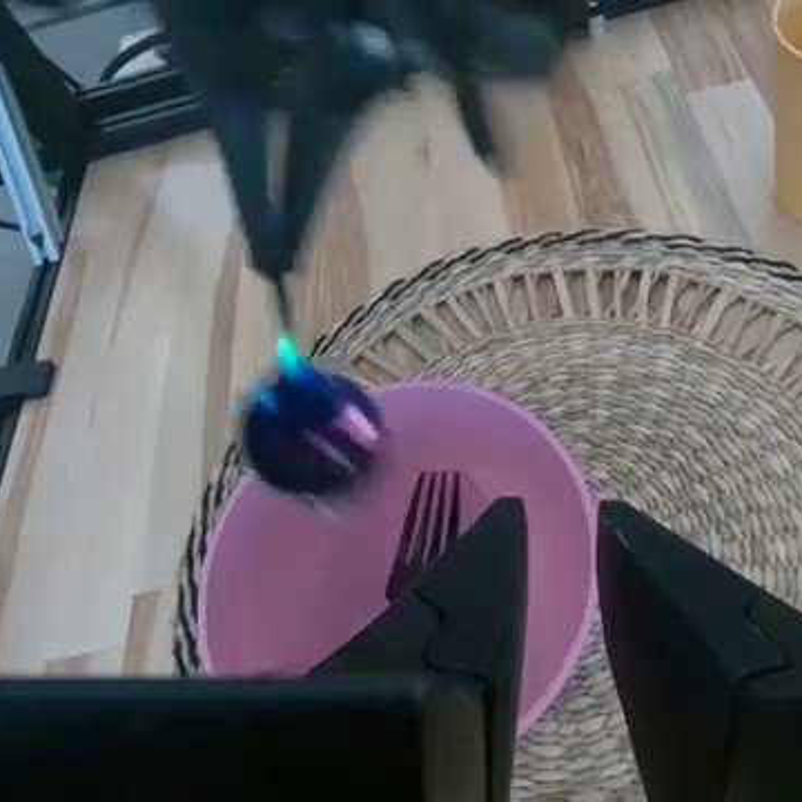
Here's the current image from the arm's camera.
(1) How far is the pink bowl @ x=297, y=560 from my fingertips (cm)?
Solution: 22.5
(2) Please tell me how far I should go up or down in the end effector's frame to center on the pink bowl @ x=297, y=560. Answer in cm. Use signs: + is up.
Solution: -11.4
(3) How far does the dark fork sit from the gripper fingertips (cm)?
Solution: 22.4
